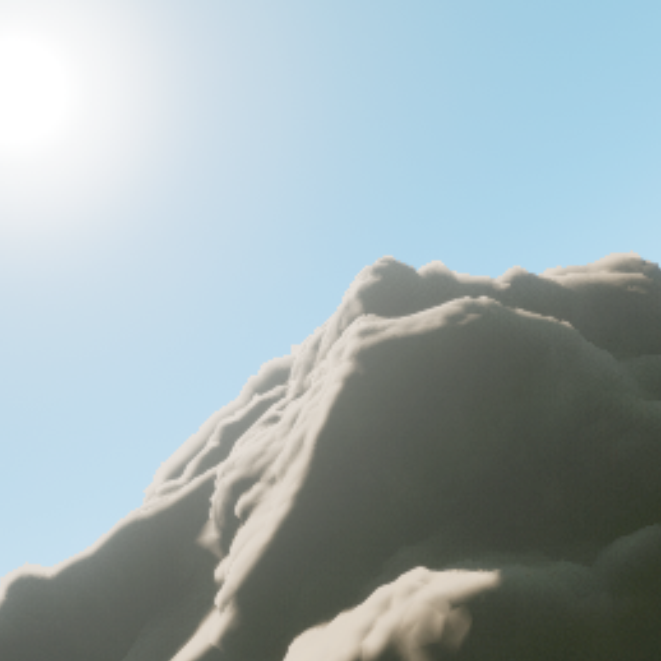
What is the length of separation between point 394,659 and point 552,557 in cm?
1076

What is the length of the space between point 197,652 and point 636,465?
2045 cm

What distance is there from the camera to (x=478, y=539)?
116 ft

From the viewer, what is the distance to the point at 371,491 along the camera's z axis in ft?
132

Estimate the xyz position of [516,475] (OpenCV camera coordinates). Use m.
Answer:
(9.07, 6.95, 38.85)

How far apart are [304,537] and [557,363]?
16.8 meters

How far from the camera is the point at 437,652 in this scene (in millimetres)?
24713

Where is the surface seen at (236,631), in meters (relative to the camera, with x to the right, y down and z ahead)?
(-3.51, 12.12, 35.23)

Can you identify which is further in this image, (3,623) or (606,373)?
(3,623)

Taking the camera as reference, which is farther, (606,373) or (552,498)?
(606,373)

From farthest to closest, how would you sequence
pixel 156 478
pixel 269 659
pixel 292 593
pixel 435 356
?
pixel 156 478
pixel 435 356
pixel 292 593
pixel 269 659

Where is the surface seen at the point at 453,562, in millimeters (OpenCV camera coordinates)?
(4996, 9062, 32543)

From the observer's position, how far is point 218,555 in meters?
45.5

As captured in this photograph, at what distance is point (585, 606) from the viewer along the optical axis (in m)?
27.0

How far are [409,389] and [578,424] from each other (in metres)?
8.87

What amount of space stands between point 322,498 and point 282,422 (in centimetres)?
1093

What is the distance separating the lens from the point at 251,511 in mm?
43563

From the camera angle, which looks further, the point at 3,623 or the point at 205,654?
the point at 3,623

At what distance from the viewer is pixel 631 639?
88.7 ft

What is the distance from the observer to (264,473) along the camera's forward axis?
151 ft

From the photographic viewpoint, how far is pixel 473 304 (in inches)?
1854

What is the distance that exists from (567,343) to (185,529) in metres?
25.3

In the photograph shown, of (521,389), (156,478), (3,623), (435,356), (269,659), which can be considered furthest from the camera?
(156,478)
